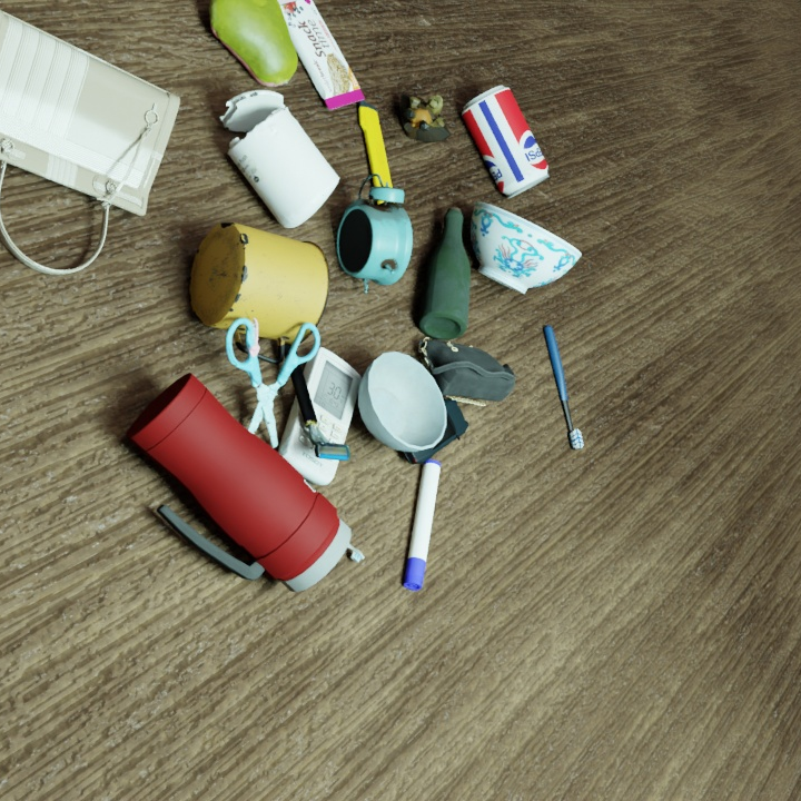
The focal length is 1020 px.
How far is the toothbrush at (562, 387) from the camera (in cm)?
131.8
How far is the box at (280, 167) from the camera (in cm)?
103.2
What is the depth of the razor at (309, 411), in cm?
96.8
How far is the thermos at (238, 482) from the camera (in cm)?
87.0
